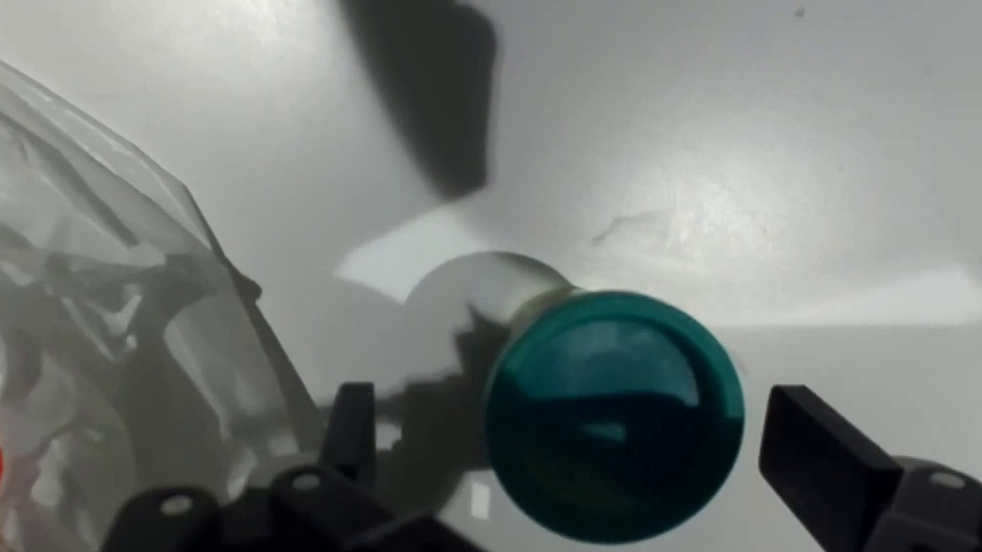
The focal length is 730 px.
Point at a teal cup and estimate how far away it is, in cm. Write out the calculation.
Position in the image: (614, 400)
Edge pixels: (485, 411), (743, 423)
Size in the image = sqrt((743 - 485)^2 + (423 - 411)^2) = 258 px
Actual size: about 5.0 cm
Depth = focal length * actual size / size in the image = 730 * 5.0 / 258 = 14.1 cm
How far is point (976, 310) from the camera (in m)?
0.193
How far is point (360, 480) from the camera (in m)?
0.129
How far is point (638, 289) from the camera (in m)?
0.194
